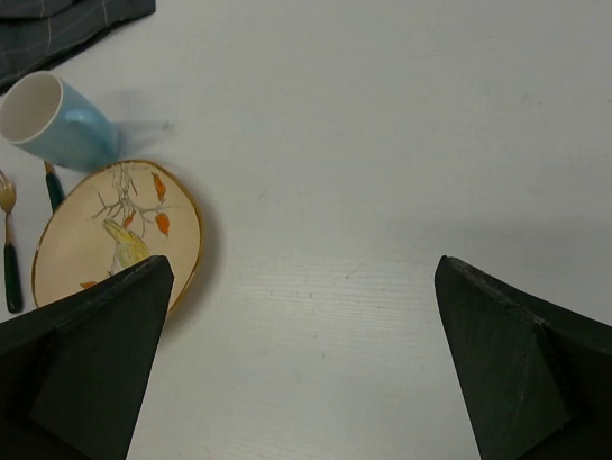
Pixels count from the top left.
Would turning the camera right reduce the error in centring the dark cloth at (24, 24)? Return JSON.
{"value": "no"}
Which half of the photo would a careless crop have to discard to lose the bird, right or left? Return JSON.
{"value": "left"}
